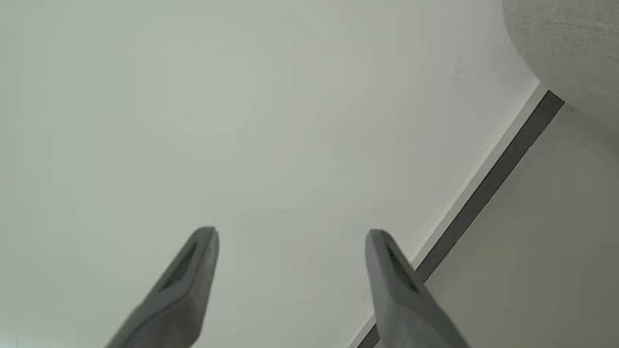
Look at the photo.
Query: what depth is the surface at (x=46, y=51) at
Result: Approx. 22.8 inches.
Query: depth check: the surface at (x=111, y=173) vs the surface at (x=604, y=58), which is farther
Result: The surface at (x=111, y=173).
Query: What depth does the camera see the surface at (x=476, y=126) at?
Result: Approx. 26.7 inches.
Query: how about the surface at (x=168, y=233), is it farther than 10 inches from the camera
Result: Yes.
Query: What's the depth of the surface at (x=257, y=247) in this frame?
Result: Approx. 30.3 inches.
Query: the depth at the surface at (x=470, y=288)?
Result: Approx. 27.9 inches.
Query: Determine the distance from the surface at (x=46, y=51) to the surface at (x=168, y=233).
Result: Approx. 14.7 inches.
